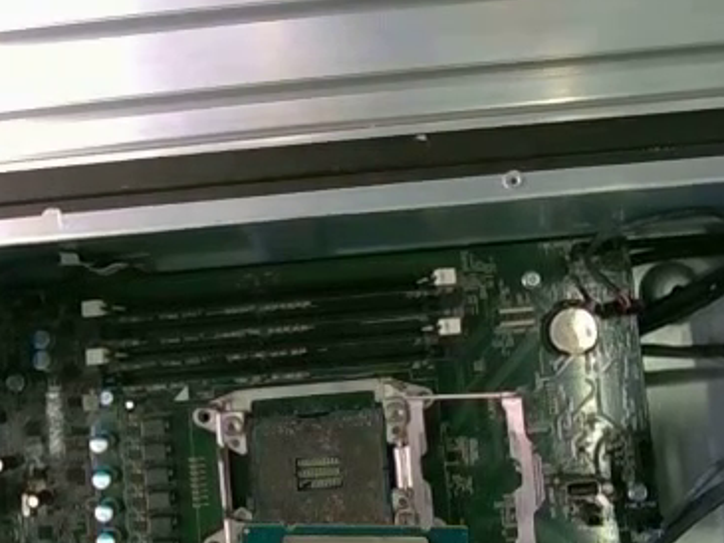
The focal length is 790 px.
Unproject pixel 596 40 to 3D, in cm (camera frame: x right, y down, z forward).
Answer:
(10.8, -10.7, 37.9)

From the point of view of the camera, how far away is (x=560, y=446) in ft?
1.115

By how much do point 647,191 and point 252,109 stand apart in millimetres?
210

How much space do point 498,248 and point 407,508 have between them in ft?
0.386

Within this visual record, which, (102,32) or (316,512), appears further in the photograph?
(102,32)

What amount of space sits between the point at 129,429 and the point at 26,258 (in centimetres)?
9.4

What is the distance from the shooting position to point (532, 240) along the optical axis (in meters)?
0.351

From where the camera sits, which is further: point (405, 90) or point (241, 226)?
point (405, 90)

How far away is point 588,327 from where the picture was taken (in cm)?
34.2

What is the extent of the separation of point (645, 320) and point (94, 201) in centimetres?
25.6

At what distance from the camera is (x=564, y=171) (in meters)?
0.199

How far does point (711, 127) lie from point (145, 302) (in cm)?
22.9

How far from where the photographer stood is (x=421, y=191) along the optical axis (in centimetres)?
19.6

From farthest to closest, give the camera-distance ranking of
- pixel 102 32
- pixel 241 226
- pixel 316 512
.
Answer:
pixel 102 32
pixel 316 512
pixel 241 226

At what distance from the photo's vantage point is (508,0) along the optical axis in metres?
0.380

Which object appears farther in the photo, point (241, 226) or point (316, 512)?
point (316, 512)

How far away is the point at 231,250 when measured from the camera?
0.312 meters

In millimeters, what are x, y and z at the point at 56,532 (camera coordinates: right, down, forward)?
(-131, 112, 324)

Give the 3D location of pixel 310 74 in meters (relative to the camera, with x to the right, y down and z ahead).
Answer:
(-0.024, -0.092, 0.371)

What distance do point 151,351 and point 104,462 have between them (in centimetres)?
5.2

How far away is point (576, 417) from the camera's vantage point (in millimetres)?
341

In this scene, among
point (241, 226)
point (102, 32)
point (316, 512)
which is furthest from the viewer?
point (102, 32)

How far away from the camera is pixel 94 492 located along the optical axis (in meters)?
0.326
